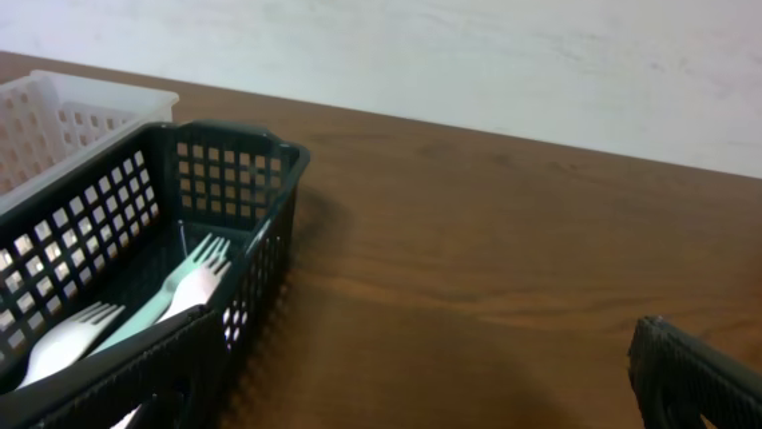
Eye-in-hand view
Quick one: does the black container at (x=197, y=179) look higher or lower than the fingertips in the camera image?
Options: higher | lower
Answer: higher
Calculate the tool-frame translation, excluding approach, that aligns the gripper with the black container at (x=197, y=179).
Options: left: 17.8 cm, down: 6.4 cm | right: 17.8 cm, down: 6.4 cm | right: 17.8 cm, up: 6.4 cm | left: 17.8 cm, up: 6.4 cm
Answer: left: 17.8 cm, down: 6.4 cm
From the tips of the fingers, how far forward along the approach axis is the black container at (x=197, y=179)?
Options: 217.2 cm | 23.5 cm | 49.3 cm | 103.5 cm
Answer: 23.5 cm
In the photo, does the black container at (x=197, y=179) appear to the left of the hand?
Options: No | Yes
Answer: Yes
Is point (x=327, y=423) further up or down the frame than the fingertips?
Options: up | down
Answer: down
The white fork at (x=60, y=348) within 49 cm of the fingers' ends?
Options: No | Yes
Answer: Yes
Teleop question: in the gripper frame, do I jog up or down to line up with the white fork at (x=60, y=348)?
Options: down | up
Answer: down
